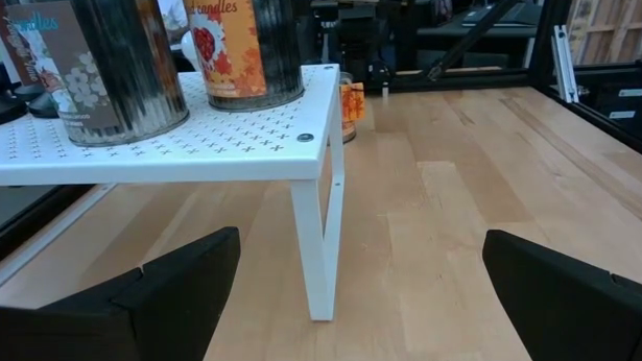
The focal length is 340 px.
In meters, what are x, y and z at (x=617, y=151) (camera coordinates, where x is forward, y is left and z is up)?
(0.427, -0.386, 0.037)

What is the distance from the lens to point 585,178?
0.380m

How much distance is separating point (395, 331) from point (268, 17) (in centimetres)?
22.9

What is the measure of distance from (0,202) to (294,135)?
0.407 metres

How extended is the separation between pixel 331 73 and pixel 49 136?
23.1cm

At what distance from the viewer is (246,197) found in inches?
15.76

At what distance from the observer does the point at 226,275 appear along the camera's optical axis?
9.7cm

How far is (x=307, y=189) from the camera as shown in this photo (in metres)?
0.190

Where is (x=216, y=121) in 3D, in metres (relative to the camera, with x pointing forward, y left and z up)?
(0.234, 0.072, 0.040)

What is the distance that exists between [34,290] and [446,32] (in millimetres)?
1035

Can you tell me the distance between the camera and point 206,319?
86 millimetres

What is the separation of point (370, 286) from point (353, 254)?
1.59 inches

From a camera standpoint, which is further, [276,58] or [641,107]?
[641,107]

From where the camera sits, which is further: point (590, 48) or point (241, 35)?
point (590, 48)

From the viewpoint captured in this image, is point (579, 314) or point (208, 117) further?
point (208, 117)

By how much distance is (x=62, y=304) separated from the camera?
0.198ft

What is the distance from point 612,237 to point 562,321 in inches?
12.07

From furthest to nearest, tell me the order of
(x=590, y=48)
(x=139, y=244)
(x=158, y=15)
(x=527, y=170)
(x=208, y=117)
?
(x=590, y=48) > (x=527, y=170) > (x=139, y=244) > (x=208, y=117) > (x=158, y=15)

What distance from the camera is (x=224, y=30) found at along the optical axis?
215 millimetres

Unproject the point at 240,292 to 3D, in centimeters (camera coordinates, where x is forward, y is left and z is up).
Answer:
(27.7, 6.6, -9.2)

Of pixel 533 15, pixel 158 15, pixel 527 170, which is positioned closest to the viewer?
pixel 158 15

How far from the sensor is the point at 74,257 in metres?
0.330

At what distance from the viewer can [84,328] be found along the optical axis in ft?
0.163
